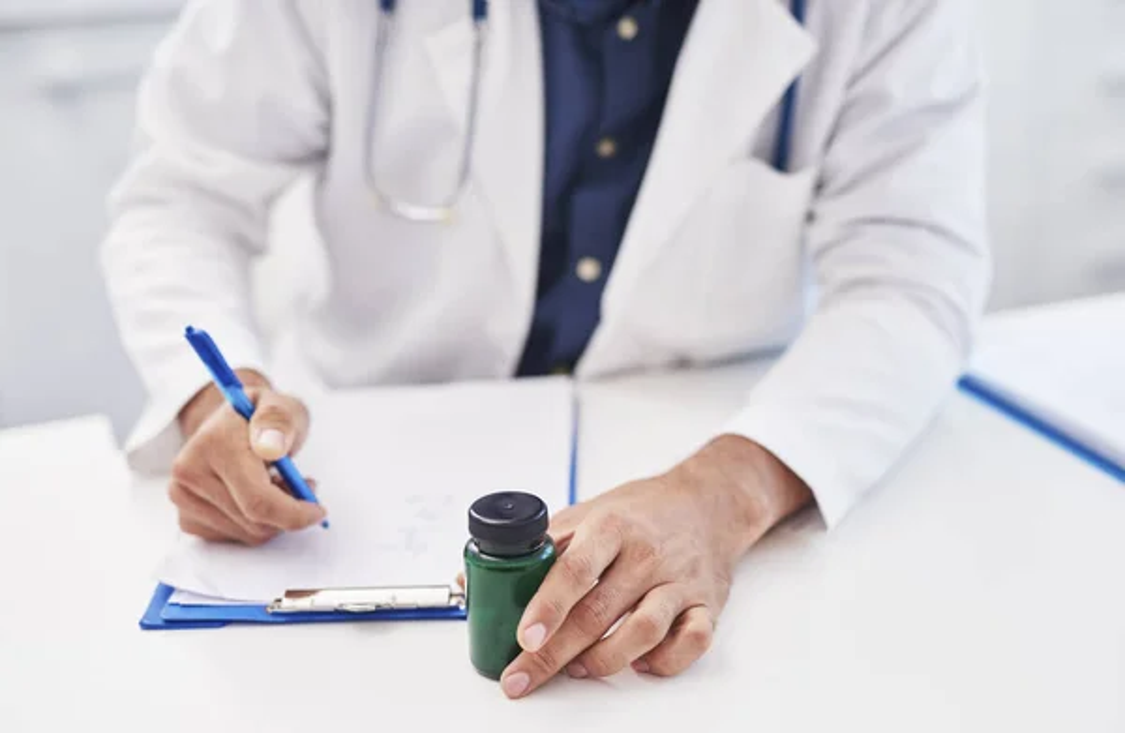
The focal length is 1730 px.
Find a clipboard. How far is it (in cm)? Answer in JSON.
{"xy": [327, 598], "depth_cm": 89.0}
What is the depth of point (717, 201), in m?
1.186
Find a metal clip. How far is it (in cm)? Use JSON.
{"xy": [368, 600], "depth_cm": 88.6}
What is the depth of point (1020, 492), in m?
1.018
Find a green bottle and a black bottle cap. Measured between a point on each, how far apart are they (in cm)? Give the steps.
Green bottle: at (503, 574), depth ≈ 81.9 cm
Black bottle cap: at (509, 523), depth ≈ 80.6 cm
Difference across the image ≈ 2.5 cm
Depth difference = 81.9 - 80.6 = 1.3 cm
Straight-line distance = √(difference across the image² + depth difference²) = √(2.5² + 1.3²) = 2.8 cm
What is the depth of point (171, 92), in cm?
118.3
